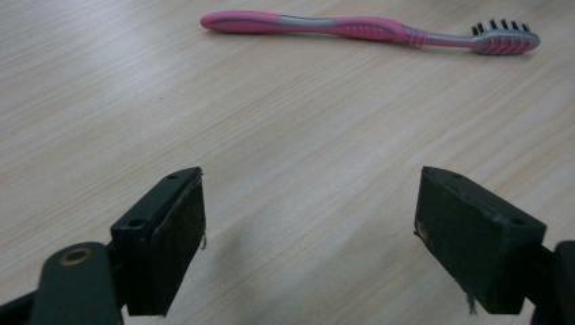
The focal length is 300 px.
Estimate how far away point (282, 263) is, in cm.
11.3
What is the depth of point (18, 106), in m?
0.173
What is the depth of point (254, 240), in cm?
11.9
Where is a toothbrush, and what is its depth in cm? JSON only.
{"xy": [503, 37], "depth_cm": 15.1}
